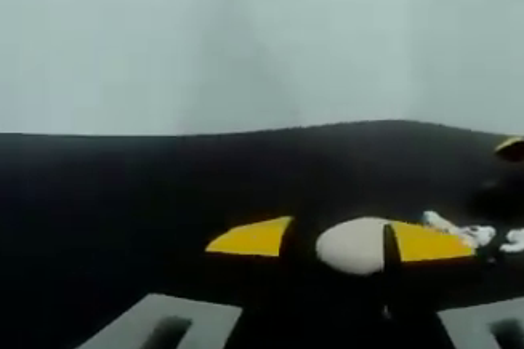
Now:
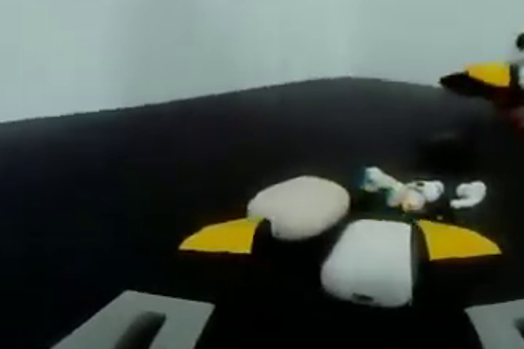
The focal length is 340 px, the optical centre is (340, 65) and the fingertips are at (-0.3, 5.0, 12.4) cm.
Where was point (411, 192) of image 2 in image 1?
[465, 236]
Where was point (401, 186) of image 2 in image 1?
[456, 230]
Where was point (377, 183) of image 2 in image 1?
[434, 225]
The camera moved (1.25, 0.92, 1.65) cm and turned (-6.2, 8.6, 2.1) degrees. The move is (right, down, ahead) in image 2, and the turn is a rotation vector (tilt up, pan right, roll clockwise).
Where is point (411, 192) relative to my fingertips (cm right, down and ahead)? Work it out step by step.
Same point in image 1: (465, 236)
Lens distortion: too large to triangulate
Depth by eye ≈ 22.1 cm
Right of the camera ≈ 4.9 cm
Down from the camera ≈ 8.9 cm
From the fingertips = (right, down, depth) - fingertips = (4.9, 8.9, 22.1) - (-0.3, 5.0, 12.4) = (5.2, 3.9, 9.7) cm
Between the fingers? no
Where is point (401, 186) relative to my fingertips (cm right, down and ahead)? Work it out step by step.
Same point in image 1: (456, 230)
Lens distortion: too large to triangulate
Depth by eye ≈ 22.1 cm
Right of the camera ≈ 4.2 cm
Down from the camera ≈ 8.3 cm
From the fingertips = (right, down, depth) - fingertips = (4.2, 8.3, 22.1) - (-0.3, 5.0, 12.4) = (4.5, 3.3, 9.7) cm
Between the fingers? no
